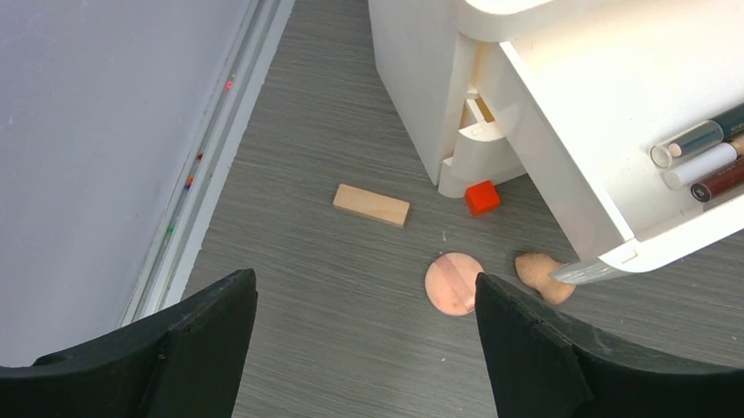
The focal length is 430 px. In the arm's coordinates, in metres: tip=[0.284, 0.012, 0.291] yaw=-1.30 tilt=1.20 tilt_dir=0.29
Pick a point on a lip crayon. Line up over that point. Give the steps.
Lip crayon: at (716, 131)
Going straight down, the gripper lands at: (387, 340)
Error right in the picture ≈ 0.206 m
Error up in the picture ≈ 0.107 m
Picture right, in the arm's axes = (cos(yaw), sin(yaw)) = (cos(-1.30), sin(-1.30)) = (0.267, -0.964)
Picture up, in the arm's axes = (-sin(yaw), cos(yaw)) = (0.964, 0.267)
Move = error right × picture right + error up × picture up = 0.206 × (0.267, -0.964) + 0.107 × (0.964, 0.267) = (0.158, -0.170) m
New position = tip + move = (0.284, 0.012) + (0.158, -0.170) = (0.442, -0.158) m
Distance to move = √(0.158² + (-0.170)²) = 0.232 m
Already lined up (within 0.02 m)? 0.232 ≥ 0.02, so no
